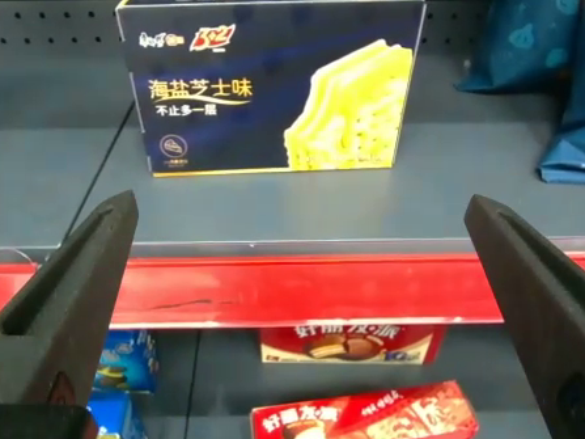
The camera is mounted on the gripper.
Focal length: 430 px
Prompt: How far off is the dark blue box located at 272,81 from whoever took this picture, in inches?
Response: 9.5

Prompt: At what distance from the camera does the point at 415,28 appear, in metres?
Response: 0.227

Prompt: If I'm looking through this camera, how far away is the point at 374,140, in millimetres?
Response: 271

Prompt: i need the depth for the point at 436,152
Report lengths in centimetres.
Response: 30.2

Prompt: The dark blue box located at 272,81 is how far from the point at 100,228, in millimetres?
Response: 163

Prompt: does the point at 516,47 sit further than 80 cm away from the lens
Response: Nope.

